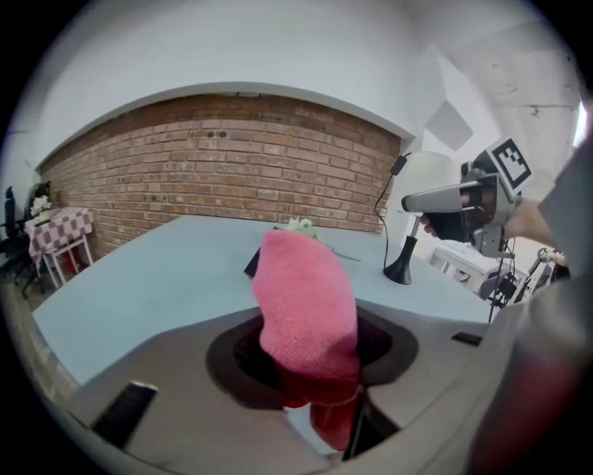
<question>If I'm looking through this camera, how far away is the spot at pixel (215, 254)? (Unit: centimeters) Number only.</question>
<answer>35.9</answer>
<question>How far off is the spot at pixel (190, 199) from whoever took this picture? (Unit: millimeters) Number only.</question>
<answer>638</answer>
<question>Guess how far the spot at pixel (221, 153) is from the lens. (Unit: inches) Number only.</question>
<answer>23.5</answer>
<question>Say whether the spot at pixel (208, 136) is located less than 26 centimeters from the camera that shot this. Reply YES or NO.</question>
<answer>NO.</answer>
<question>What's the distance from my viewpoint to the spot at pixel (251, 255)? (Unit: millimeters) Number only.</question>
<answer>395</answer>
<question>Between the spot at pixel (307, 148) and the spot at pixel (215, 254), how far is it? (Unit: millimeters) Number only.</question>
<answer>647</answer>
